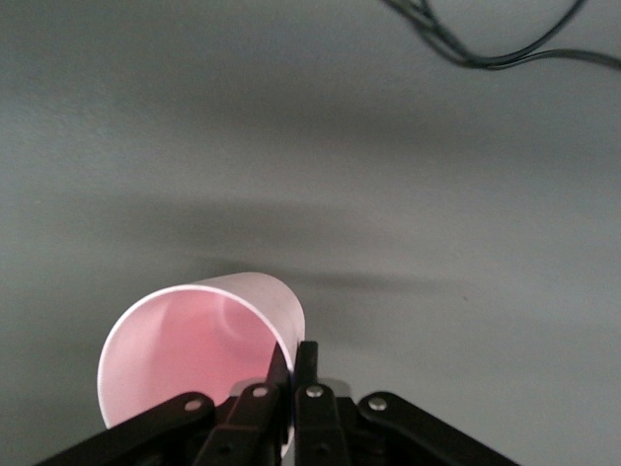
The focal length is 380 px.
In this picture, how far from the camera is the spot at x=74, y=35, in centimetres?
25.8 centimetres
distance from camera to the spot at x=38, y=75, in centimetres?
26.3 centimetres
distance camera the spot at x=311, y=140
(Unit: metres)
0.266 metres
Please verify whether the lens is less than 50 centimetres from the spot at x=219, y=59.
yes
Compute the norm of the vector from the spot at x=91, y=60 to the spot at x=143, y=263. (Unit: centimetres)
14.4 centimetres
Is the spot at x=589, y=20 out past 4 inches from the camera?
yes
